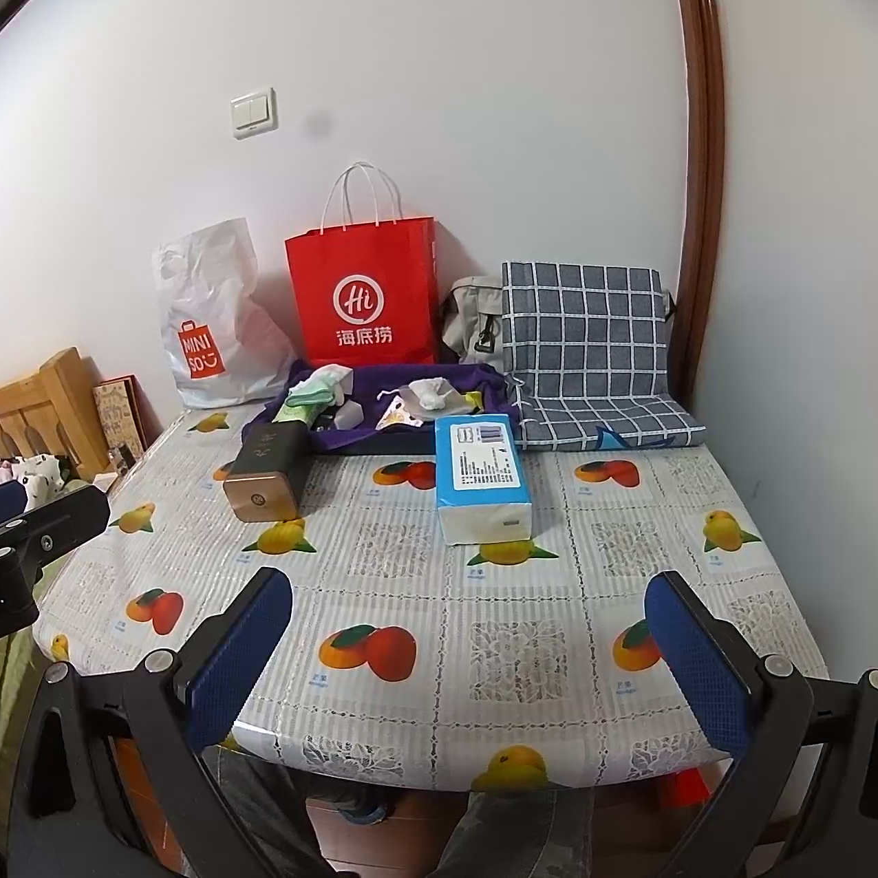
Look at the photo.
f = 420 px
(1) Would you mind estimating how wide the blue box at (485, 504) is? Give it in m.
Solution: 0.085 meters
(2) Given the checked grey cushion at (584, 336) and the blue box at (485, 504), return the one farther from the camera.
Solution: the checked grey cushion
